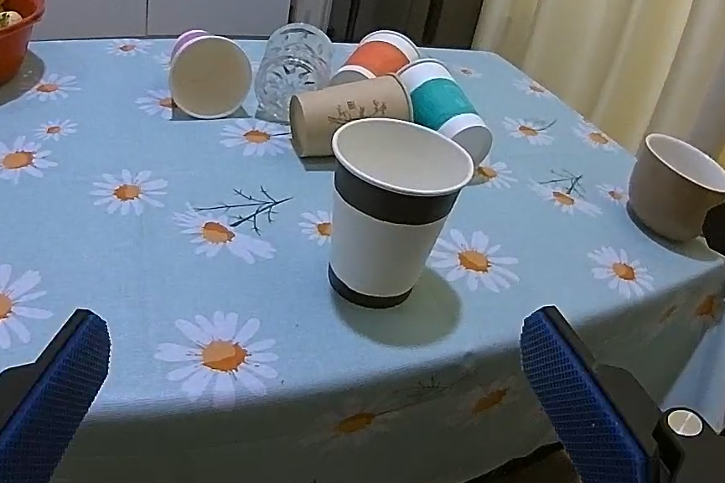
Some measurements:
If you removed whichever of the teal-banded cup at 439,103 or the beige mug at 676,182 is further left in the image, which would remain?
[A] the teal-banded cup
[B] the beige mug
[B] the beige mug
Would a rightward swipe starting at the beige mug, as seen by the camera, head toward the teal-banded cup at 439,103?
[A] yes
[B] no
[B] no
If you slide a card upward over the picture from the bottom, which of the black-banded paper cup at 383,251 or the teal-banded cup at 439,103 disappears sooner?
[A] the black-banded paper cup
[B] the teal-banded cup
[A] the black-banded paper cup
